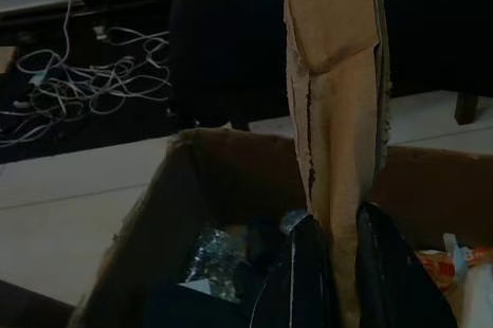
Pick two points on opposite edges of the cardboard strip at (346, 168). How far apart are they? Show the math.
Actual size: about 2.3 cm
Opposite edges: (300, 171), (382, 167)
Size in pixels = sqrt((382 - 300)^2 + (171 - 167)^2) = 82 px
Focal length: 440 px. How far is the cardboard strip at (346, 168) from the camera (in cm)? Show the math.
Distance from the camera = focal length * actual size / size in pixels = 440 * 2.3 / 82 = 12.3 cm
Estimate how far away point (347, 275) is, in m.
0.09
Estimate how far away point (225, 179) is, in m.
0.51
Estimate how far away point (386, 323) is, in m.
0.07
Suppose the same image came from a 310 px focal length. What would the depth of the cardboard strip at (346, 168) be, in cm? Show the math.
Distance from the camera = focal length * actual size / size in pixels = 310 * 2.3 / 82 = 8.7 cm
